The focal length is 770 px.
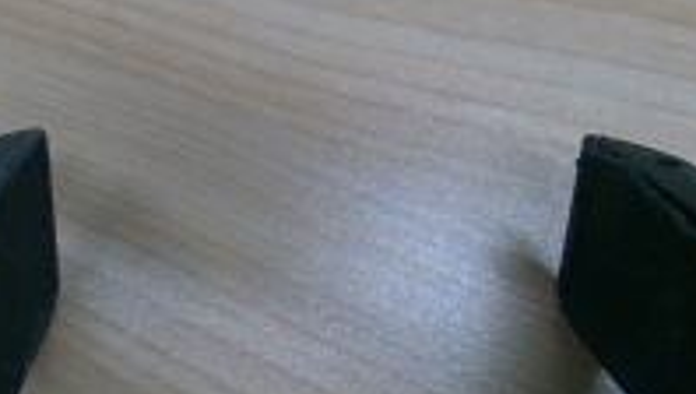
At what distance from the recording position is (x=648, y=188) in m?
0.083

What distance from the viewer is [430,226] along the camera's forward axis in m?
0.113

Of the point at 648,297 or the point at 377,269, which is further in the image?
the point at 377,269

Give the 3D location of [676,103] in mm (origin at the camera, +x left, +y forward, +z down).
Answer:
(-51, 127, -15)

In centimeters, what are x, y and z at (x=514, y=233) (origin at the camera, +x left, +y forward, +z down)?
(-2.3, 11.4, 0.5)

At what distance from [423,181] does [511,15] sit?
0.117 ft

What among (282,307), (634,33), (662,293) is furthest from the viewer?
(634,33)

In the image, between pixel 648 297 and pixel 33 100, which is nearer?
pixel 648 297

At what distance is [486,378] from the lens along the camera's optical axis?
4.10 inches

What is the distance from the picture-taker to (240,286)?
0.105 metres

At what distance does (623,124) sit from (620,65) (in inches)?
0.44

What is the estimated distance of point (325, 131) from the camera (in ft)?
0.384

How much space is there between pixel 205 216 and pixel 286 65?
2.9 centimetres

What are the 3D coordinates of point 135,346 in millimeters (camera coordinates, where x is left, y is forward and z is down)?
(28, 100, 20)

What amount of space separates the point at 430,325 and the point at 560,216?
0.026 meters

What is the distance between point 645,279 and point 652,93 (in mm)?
53

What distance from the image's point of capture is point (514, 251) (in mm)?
112

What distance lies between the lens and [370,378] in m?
0.102

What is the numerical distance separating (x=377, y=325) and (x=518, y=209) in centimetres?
2.8

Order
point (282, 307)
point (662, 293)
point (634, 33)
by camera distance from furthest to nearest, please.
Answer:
1. point (634, 33)
2. point (282, 307)
3. point (662, 293)

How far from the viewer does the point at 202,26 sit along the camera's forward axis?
0.122 metres

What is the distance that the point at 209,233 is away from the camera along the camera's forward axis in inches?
4.24
